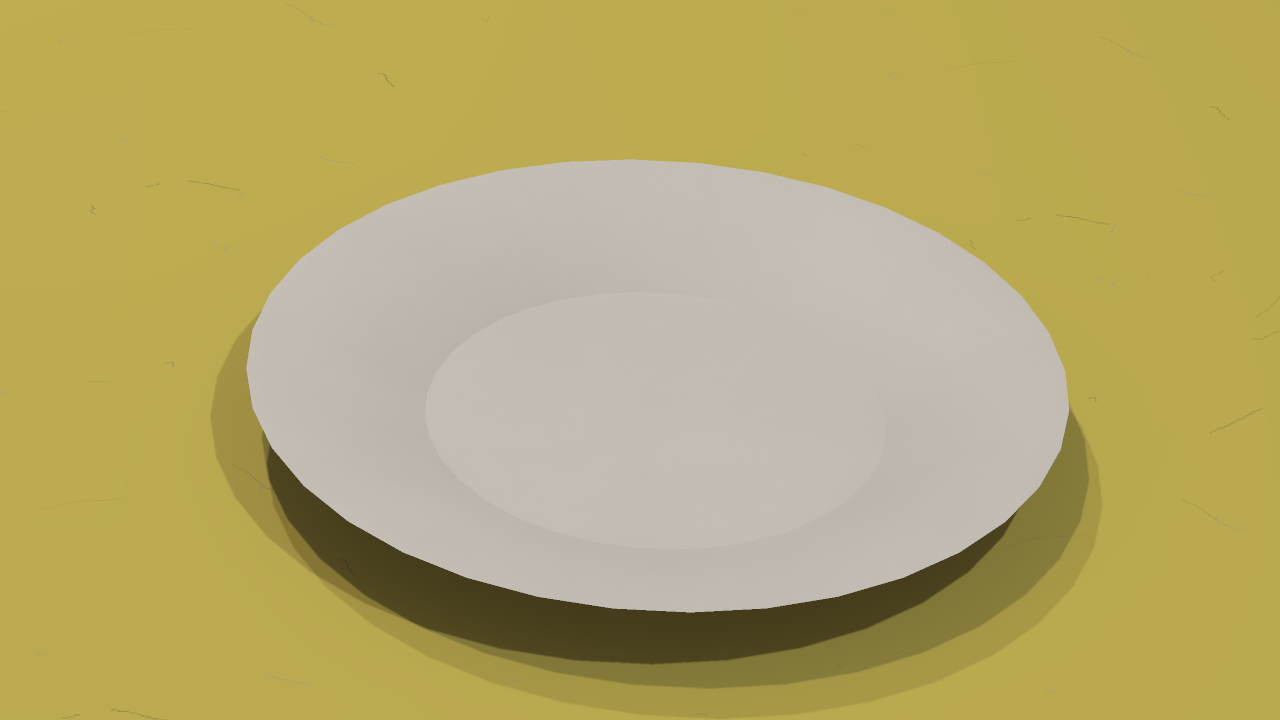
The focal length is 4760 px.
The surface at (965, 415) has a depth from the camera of 1.000 meters.
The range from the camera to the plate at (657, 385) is 1.017 meters.
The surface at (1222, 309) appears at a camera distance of 1.061 meters.
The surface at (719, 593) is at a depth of 0.936 meters.
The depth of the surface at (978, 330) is 1.024 meters.
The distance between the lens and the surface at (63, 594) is 0.950 meters.
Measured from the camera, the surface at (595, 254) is 1.052 meters away.
